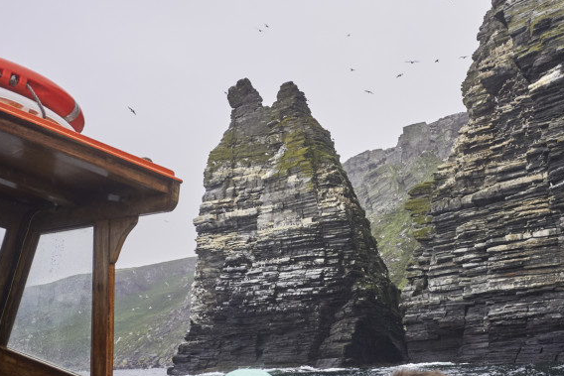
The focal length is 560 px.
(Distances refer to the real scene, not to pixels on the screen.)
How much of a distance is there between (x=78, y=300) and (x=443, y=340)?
28.5 meters

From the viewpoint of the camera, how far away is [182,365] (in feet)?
137

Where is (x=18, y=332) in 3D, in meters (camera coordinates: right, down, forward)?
(-1.64, 0.93, 3.66)

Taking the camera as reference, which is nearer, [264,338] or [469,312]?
[469,312]

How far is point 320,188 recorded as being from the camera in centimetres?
4270

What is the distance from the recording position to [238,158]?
1945 inches

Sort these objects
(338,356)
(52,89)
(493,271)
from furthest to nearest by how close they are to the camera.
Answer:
(338,356), (493,271), (52,89)

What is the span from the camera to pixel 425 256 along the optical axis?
1238 inches

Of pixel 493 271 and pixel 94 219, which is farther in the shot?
pixel 493 271

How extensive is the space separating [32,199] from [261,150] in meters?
44.9

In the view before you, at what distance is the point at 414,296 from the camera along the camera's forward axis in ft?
101

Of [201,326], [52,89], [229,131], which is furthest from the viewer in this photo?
[229,131]

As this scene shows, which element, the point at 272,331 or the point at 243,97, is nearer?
the point at 272,331

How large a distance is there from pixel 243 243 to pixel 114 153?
1616 inches

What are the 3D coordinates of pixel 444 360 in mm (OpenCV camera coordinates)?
(8807, 9362, 28965)

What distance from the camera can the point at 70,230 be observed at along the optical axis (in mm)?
3548

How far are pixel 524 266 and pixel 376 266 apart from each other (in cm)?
1680

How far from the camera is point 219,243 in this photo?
45.2 meters

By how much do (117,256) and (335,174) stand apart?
40536mm

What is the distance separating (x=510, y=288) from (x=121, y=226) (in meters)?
26.0

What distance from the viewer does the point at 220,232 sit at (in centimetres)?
4604

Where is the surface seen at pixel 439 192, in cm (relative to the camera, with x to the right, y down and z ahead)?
(918, 32, 3217)

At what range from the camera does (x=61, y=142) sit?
2.76 meters
